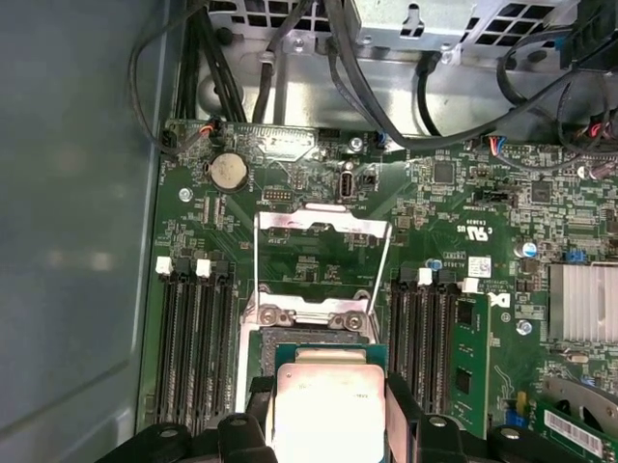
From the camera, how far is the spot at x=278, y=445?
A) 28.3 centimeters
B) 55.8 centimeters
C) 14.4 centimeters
C
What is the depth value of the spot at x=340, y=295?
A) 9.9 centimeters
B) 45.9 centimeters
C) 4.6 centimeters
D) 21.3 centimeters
D
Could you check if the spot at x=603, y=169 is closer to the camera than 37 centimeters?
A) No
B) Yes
B
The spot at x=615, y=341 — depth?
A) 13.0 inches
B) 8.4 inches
B
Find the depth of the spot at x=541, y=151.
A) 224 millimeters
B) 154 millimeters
A
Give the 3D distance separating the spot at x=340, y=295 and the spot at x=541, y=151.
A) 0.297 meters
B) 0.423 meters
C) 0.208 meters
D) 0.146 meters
D
